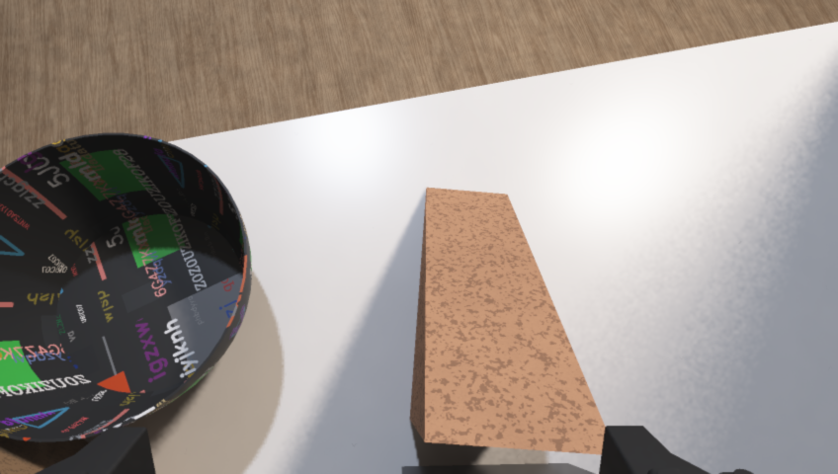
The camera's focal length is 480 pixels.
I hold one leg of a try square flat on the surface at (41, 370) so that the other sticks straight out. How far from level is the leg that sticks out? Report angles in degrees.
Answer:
21
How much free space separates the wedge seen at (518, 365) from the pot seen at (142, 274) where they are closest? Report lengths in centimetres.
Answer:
8.5
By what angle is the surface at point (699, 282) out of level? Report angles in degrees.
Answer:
0
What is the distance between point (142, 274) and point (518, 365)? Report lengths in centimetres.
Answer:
23.7
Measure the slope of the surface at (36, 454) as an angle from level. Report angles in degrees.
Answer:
90
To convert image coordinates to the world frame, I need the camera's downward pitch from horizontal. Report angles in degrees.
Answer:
71
